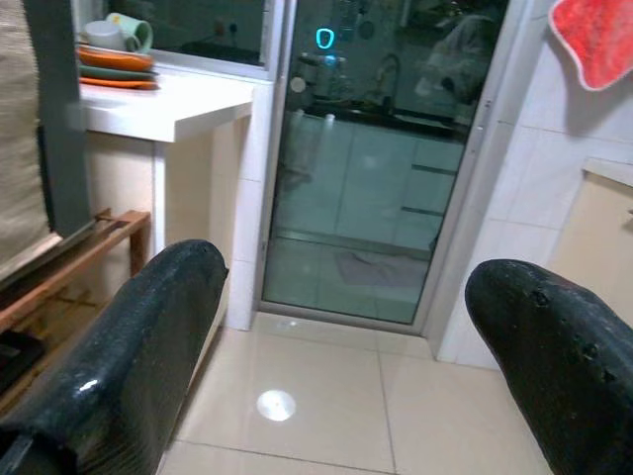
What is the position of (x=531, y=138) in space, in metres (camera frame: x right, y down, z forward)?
(0.542, -0.240, 1.011)

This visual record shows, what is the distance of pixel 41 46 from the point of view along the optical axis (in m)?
0.40

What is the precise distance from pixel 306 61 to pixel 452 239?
674 millimetres

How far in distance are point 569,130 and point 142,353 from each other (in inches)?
46.23

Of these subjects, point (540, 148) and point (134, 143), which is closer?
point (134, 143)

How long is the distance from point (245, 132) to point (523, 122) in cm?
70.1

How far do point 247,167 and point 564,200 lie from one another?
0.84 metres

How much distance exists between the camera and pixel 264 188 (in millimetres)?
1119

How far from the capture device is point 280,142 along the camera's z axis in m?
1.19

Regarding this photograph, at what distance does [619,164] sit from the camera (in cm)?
100.2

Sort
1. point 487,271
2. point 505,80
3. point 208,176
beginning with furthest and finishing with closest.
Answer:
point 505,80 > point 208,176 > point 487,271

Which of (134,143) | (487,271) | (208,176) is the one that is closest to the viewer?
(487,271)

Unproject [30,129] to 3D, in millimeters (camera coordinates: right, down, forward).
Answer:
(-283, -103, 399)

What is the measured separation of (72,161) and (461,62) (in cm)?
99.6

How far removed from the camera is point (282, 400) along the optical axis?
1.06m

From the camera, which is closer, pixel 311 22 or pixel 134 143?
pixel 134 143

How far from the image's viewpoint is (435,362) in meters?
1.26

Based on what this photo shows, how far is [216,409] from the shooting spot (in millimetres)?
1007

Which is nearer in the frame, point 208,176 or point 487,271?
point 487,271

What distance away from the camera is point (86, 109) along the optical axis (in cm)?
57.8

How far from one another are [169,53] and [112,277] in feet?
2.18

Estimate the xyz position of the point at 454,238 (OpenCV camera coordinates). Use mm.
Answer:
(418, 17, 1220)

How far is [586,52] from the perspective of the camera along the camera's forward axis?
2.850 feet
